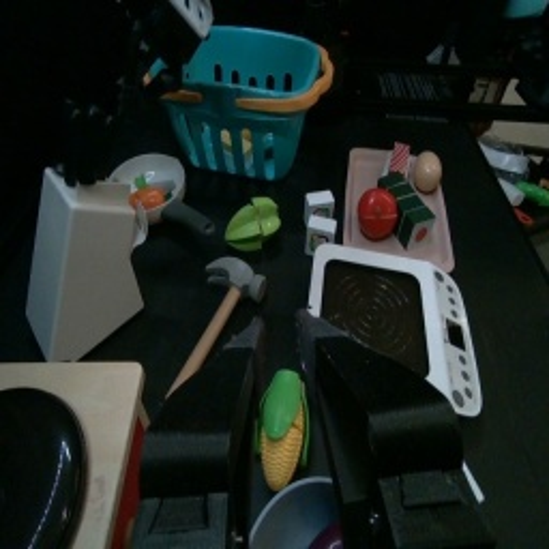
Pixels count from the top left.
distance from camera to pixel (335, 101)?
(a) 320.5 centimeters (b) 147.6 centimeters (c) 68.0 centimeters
(c)
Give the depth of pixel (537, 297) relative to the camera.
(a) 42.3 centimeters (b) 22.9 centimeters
(a)
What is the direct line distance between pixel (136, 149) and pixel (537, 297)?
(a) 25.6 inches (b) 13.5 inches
(a)
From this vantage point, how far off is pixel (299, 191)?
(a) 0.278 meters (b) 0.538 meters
(b)
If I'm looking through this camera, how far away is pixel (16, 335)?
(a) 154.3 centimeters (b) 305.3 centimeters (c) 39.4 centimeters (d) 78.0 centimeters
(c)
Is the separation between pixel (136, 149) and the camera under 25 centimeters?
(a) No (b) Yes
(a)
